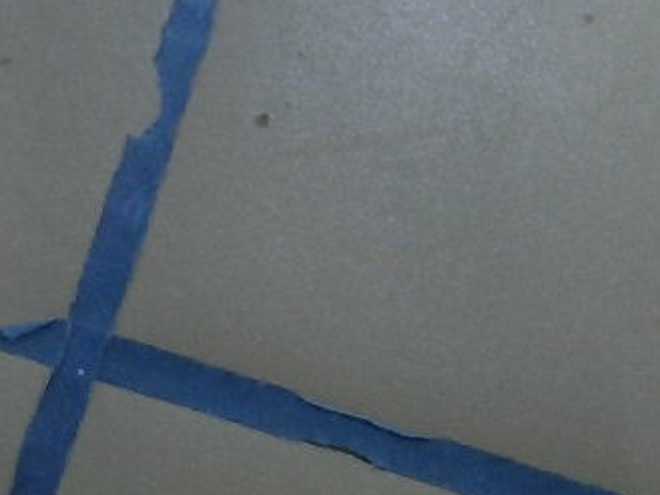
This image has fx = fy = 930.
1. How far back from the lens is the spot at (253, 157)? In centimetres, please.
19.7
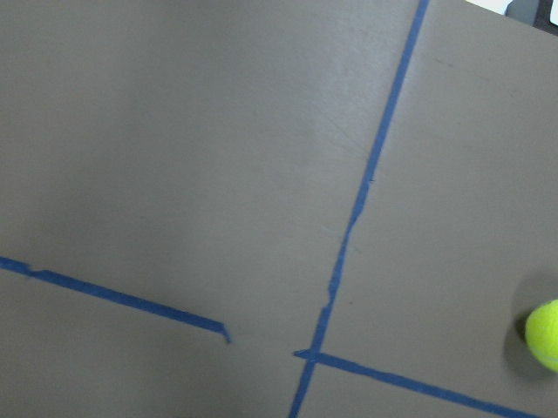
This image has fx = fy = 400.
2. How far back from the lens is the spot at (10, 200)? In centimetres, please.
36.1
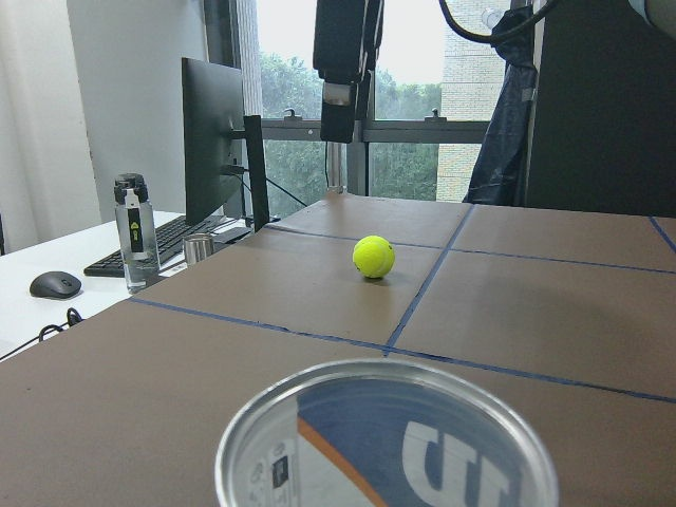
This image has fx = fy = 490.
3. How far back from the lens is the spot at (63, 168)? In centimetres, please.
222.1
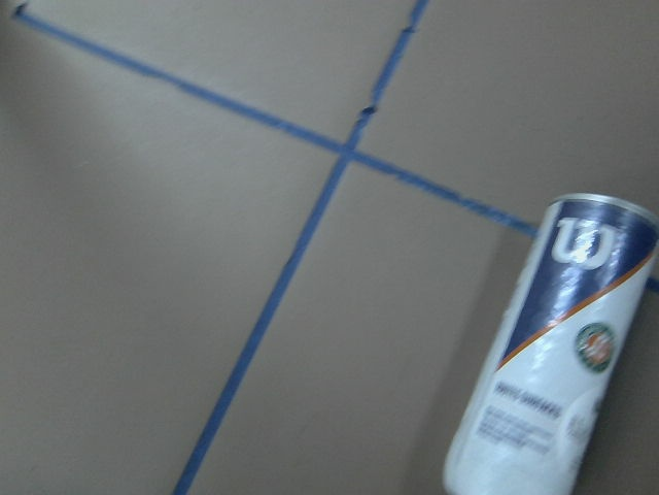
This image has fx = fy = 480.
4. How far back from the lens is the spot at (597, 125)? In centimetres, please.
39.9
